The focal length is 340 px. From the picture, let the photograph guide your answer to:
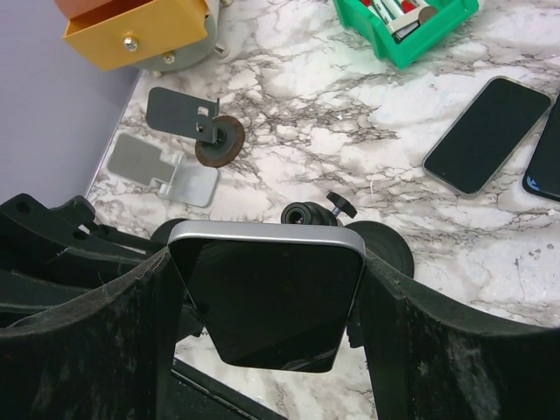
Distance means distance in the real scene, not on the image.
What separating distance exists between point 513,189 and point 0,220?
17.90 inches

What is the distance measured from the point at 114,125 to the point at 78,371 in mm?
780

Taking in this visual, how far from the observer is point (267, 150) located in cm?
53.0

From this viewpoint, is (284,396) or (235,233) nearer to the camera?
(235,233)

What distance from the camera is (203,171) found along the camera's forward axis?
55.9cm

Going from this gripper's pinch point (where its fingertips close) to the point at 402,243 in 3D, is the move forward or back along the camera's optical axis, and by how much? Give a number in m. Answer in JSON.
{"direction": "forward", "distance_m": 0.249}

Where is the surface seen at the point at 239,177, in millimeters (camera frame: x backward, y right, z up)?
(-536, -68, 55)

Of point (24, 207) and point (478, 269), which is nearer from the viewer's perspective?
point (24, 207)

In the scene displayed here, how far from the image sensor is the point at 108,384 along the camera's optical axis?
0.268 feet

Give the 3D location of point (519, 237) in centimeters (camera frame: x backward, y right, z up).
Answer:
(-36.5, 25.5, -2.7)

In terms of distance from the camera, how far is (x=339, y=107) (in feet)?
1.641

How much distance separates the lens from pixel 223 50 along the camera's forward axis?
2.039 ft

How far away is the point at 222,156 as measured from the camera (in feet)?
1.807

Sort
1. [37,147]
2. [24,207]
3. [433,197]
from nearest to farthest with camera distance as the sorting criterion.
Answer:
[24,207]
[433,197]
[37,147]

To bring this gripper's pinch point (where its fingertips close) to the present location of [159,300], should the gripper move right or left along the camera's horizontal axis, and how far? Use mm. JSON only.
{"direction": "left", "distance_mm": 35}

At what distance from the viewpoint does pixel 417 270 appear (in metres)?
0.396

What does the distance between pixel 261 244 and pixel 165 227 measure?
0.466 m

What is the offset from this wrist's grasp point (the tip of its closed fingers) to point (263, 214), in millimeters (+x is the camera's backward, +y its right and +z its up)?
(-350, -22, 16)

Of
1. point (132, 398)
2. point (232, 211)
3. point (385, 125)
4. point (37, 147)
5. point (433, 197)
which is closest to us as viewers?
point (132, 398)

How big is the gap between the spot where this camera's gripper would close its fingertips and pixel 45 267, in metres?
0.131

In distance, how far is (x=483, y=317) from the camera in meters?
0.074

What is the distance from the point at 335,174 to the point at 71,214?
0.319 m

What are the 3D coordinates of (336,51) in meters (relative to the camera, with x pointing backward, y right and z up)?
(-0.532, 0.084, 0.252)

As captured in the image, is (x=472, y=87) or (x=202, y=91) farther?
(x=202, y=91)

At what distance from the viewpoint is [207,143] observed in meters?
0.565

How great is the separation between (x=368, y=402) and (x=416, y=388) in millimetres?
349

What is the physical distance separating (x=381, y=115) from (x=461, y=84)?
10.5 centimetres
